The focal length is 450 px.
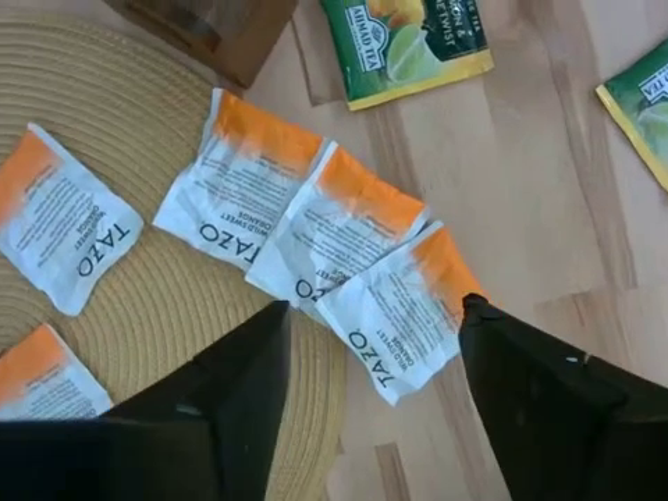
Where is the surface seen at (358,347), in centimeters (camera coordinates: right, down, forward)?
(1.2, 4.8, 22.7)

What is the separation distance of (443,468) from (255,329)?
20.4cm

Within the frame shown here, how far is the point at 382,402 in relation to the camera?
0.244 metres

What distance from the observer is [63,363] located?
24.4 centimetres

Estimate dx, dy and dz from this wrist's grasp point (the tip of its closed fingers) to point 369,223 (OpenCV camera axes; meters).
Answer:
(0.005, -0.032, 0.117)

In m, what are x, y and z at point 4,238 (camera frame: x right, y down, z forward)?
(-0.173, -0.006, 0.239)

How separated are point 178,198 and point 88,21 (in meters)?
0.104

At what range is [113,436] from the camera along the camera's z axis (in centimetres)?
3.6

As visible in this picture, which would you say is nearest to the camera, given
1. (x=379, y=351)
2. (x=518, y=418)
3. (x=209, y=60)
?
(x=518, y=418)

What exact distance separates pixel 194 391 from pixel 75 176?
8.35 inches

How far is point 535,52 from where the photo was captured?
227 millimetres

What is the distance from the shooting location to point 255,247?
23.1 cm

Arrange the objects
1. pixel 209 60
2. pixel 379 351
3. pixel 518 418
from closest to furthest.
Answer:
1. pixel 518 418
2. pixel 209 60
3. pixel 379 351

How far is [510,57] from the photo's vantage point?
8.98 inches

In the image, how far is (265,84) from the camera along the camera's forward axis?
23.4 centimetres

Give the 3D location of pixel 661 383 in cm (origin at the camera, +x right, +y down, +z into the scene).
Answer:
(17.7, 7.2, 23.9)

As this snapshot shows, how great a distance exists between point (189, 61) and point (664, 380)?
0.304 metres

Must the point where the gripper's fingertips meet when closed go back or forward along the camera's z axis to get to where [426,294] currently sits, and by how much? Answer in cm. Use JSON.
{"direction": "forward", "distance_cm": 12.2}

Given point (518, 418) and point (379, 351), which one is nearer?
point (518, 418)

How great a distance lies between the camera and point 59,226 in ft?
0.775

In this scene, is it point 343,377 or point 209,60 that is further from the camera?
point 343,377

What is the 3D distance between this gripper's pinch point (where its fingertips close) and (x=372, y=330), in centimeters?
12.0

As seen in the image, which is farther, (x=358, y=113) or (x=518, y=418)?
(x=358, y=113)

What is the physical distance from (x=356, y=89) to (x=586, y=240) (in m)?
0.143

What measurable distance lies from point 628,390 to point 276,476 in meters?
0.225

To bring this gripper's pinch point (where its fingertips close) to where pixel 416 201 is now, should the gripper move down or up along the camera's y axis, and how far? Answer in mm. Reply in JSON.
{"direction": "up", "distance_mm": 43}

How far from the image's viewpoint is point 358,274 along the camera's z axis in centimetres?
22.7
